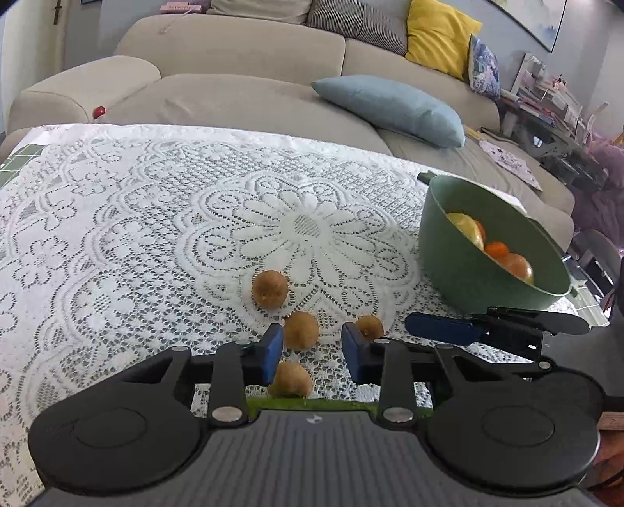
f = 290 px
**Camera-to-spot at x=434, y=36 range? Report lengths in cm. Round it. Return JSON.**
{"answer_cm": 100}

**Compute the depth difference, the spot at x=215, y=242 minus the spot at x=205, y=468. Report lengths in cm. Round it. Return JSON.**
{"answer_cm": 21}

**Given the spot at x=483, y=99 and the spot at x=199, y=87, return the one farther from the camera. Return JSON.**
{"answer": "spot at x=483, y=99"}

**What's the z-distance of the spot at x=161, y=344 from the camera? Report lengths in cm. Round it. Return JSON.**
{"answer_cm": 17}

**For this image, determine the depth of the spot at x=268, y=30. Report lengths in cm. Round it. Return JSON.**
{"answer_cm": 90}

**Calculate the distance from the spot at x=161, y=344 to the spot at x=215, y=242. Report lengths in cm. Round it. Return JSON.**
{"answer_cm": 11}

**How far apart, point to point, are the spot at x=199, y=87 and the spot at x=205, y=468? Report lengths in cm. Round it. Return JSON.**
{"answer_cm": 83}

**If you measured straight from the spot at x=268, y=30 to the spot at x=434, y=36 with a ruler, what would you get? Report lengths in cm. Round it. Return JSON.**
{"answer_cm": 78}

